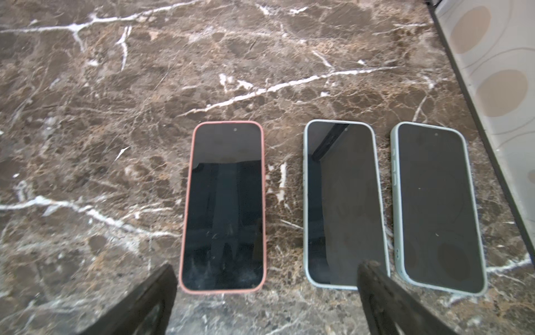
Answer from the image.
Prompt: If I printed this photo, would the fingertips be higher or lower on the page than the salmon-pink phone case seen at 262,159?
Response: lower

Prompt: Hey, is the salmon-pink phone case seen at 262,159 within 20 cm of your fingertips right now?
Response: yep

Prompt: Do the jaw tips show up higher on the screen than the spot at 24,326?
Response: yep

